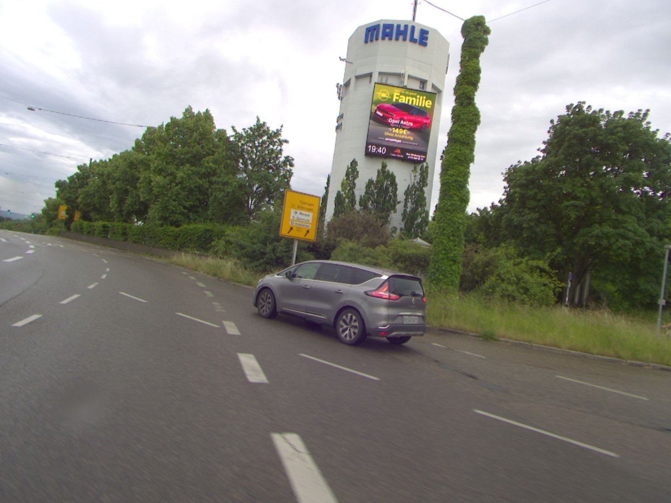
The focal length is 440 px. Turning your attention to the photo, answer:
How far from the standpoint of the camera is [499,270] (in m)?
17.9

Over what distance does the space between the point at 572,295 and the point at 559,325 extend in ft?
52.3

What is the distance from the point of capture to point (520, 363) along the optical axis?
10099 millimetres

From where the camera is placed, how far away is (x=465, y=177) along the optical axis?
1770 cm

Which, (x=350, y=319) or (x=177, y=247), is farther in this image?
(x=177, y=247)

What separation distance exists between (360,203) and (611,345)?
140 feet

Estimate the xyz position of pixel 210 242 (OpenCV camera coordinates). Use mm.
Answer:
(-9087, -592, 31846)

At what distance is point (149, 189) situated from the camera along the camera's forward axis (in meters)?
39.5

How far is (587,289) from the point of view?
29.7 meters

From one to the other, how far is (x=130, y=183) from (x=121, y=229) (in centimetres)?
495

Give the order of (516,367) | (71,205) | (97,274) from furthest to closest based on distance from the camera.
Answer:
(71,205), (97,274), (516,367)

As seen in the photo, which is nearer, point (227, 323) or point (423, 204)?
point (227, 323)

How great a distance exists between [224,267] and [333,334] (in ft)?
43.8

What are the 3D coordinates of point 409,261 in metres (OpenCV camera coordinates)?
(3.57, 0.49, 20.90)

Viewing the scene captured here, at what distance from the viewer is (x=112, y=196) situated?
46851 mm

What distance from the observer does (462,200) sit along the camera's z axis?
17.7 m

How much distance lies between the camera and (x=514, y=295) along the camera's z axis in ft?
56.4

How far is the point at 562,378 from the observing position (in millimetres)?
8893

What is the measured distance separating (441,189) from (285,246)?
737 cm

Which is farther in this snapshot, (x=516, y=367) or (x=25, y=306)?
(x=516, y=367)

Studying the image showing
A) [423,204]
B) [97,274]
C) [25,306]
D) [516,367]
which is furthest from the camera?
[423,204]

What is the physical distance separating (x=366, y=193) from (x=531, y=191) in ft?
98.1

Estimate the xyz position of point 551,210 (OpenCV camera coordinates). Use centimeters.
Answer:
(1524, -279, 3072)
